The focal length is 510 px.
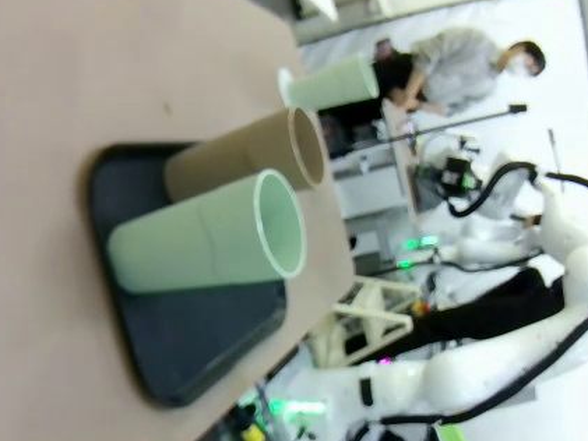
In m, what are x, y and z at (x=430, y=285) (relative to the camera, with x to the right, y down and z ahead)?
(0.739, 0.340, 2.663)

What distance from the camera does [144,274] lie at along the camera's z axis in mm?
423

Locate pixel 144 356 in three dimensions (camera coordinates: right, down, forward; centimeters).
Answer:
(-13.8, 12.5, 44.6)

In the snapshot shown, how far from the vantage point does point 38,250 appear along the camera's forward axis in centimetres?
36.3

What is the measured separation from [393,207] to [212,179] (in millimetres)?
2518

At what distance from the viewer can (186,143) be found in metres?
0.571

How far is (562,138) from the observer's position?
9.983 feet

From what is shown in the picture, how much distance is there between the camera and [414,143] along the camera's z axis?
2482mm

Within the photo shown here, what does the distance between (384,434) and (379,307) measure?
2.389 feet

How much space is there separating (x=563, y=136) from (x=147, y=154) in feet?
10.584

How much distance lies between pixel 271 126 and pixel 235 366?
0.283m

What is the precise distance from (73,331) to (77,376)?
37 mm

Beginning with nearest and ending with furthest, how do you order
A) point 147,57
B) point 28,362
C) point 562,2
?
point 28,362
point 147,57
point 562,2

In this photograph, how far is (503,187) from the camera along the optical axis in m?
1.086

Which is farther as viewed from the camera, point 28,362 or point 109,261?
point 109,261

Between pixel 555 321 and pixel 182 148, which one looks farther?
pixel 555 321

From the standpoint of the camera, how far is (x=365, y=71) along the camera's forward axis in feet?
2.969

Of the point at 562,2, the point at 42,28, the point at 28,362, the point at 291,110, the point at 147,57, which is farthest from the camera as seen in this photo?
the point at 562,2

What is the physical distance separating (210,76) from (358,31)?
278.5cm

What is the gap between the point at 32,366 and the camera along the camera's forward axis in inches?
13.02

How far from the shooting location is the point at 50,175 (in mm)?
391

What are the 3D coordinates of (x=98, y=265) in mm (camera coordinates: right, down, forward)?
(-170, 38, 421)

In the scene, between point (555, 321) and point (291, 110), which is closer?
point (291, 110)
